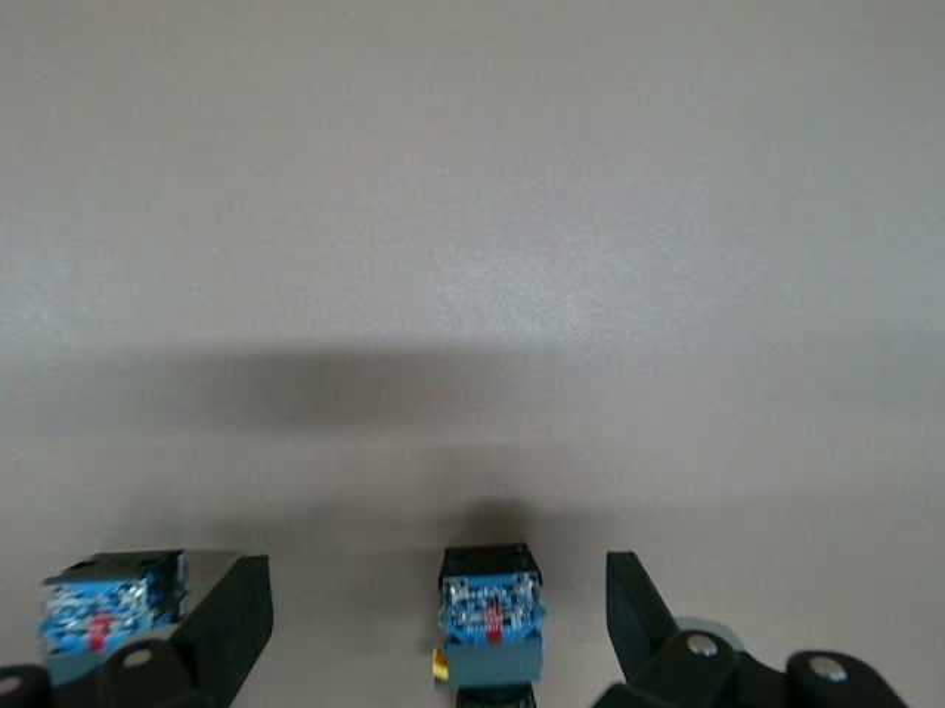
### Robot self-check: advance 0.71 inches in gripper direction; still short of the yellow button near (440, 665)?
Yes.

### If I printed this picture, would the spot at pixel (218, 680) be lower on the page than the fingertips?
Yes.

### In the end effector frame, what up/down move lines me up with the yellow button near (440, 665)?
2.1 inches down.

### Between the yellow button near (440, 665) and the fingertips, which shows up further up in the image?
The fingertips.

